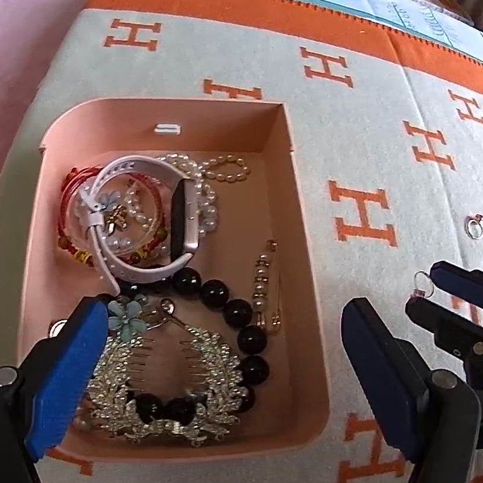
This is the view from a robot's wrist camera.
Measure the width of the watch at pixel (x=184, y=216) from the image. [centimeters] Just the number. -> 5.7
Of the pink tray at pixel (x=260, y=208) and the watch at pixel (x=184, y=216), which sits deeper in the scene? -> pink tray
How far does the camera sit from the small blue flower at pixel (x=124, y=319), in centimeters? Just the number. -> 16.1
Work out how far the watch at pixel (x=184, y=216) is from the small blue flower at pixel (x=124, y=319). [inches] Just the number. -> 2.2
